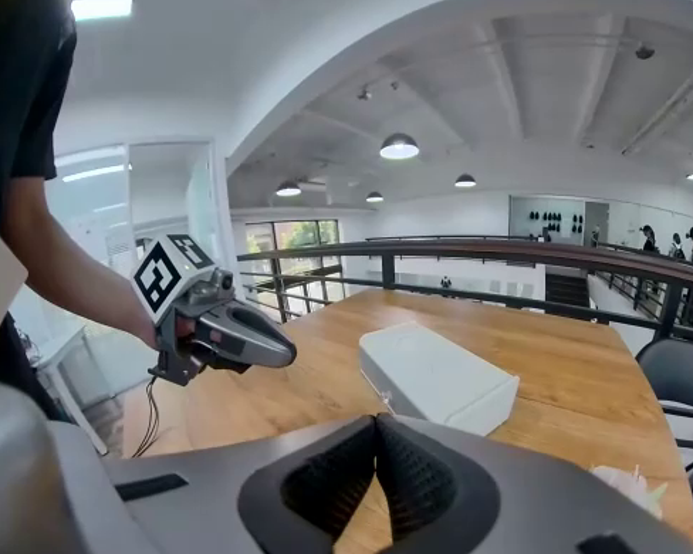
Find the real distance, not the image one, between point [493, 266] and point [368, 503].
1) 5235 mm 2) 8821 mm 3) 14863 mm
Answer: 1)
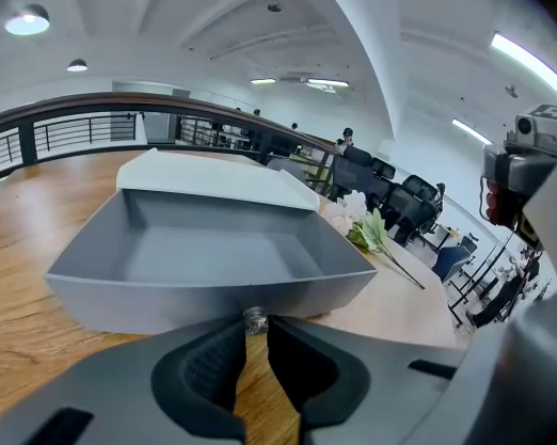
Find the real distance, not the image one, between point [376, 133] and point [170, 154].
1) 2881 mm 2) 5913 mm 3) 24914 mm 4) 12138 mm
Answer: 2)
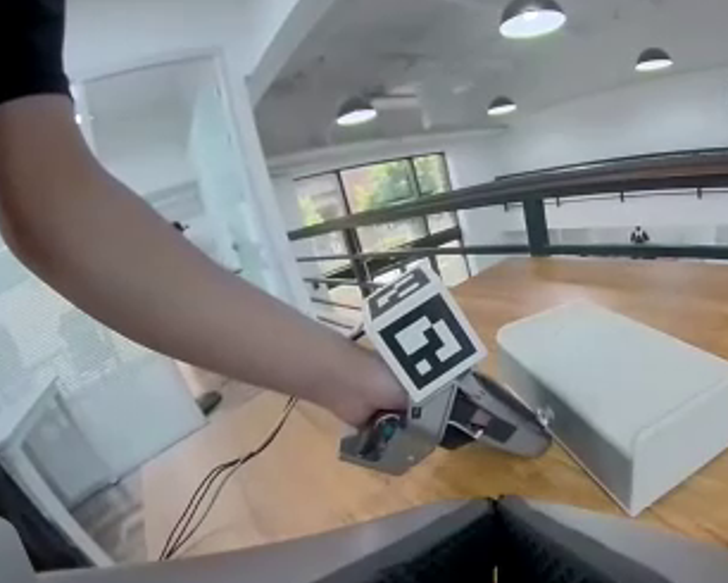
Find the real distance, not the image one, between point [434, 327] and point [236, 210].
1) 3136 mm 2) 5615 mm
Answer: 1)
